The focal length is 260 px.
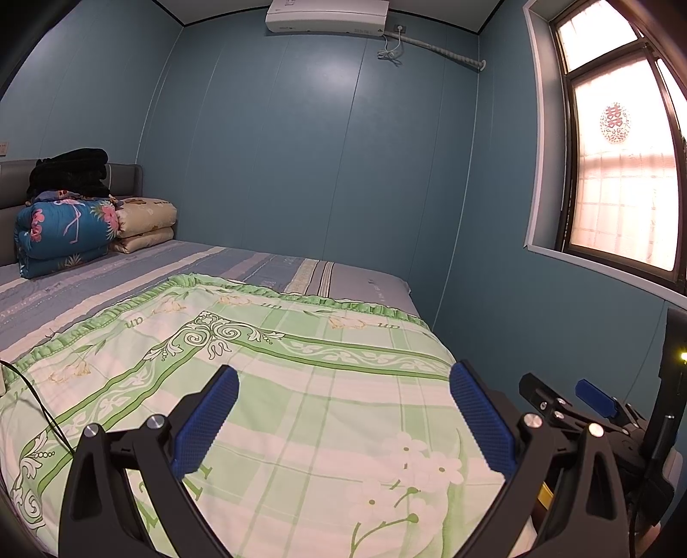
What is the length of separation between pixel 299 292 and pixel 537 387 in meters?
1.00

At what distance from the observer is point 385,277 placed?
5.261 feet

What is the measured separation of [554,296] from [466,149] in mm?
1277

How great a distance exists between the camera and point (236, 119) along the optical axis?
1504 mm

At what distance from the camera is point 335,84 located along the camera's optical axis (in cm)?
140.3

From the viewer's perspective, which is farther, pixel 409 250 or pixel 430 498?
pixel 409 250

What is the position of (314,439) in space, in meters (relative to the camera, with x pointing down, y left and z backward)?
(0.219, 0.042, -0.345)

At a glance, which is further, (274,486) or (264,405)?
(264,405)

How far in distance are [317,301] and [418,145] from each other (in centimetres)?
126.5

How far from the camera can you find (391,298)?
1.18m

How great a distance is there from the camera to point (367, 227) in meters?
1.67

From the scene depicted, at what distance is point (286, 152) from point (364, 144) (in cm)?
52.1

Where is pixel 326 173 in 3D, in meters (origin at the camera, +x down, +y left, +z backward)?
(-0.765, 0.102, -1.595)

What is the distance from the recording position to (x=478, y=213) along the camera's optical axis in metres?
1.34

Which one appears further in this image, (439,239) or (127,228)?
(439,239)

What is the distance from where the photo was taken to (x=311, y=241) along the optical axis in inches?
67.97

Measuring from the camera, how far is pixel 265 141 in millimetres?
1549
